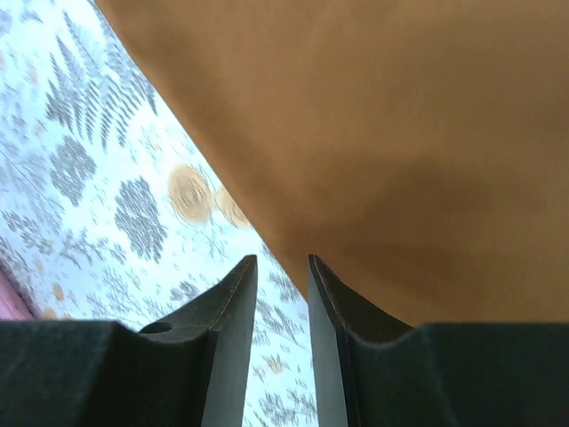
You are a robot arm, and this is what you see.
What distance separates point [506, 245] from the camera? 13.2 centimeters.
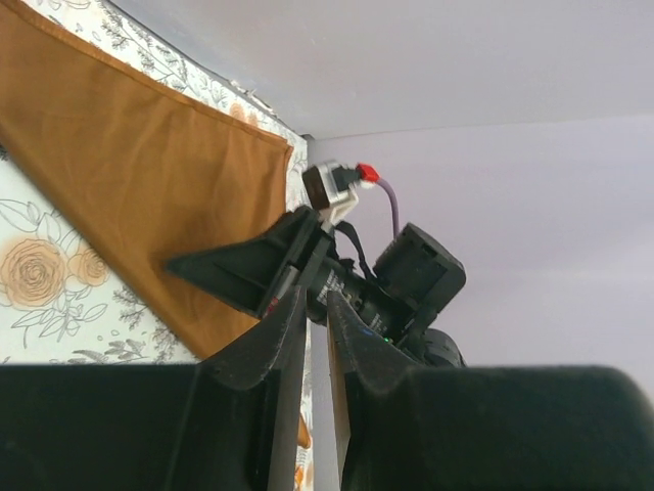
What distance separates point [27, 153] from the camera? 21.6 centimeters.
